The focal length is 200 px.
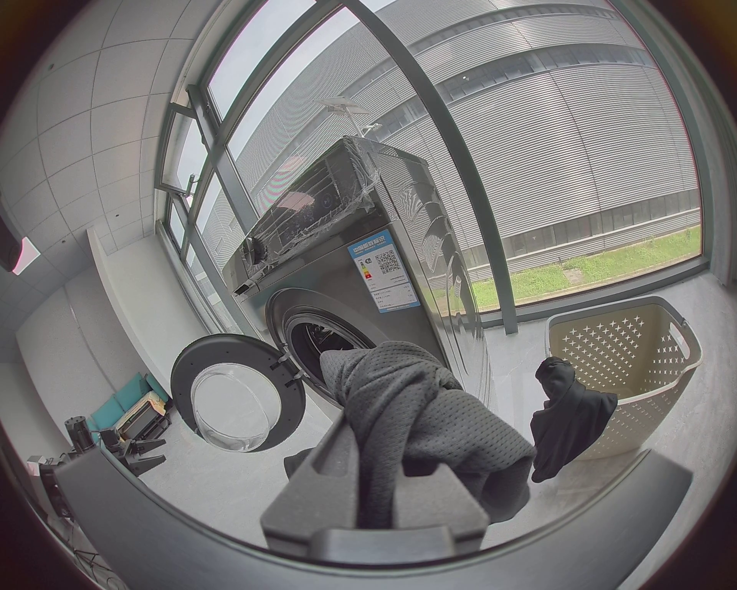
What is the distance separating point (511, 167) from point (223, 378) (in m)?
1.32

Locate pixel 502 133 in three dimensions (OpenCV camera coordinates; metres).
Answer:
(0.564, -0.681, 0.598)

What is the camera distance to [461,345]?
0.36m

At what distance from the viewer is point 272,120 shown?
98.1cm

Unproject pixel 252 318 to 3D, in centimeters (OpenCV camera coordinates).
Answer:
(-37.4, 7.6, 58.3)

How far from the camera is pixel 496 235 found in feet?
2.29

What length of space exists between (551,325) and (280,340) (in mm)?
752

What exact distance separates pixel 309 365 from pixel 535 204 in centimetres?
111.5

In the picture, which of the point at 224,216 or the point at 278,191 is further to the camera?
the point at 224,216

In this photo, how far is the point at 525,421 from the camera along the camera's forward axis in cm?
48.1

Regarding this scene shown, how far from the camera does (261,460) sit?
0.78m

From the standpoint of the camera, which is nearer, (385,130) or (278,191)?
(385,130)

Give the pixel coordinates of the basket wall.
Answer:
(644, 368)

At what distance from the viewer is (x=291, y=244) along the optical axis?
0.30 m

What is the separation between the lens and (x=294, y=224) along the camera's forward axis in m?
0.29

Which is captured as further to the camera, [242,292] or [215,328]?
[215,328]

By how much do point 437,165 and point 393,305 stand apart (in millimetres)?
805

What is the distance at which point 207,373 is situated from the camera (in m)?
0.47
